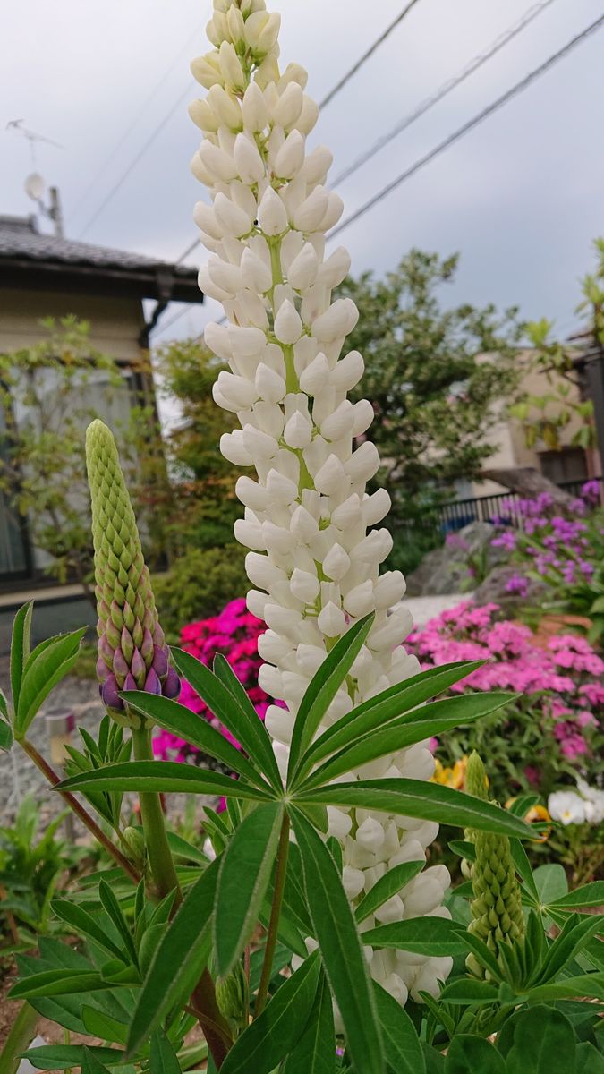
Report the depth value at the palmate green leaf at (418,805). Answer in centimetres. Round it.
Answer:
35 centimeters
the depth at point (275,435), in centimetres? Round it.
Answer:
41 centimeters
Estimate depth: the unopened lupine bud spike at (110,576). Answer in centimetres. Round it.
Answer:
39 centimeters
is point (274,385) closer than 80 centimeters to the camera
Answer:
yes
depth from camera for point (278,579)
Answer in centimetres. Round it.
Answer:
42 centimeters
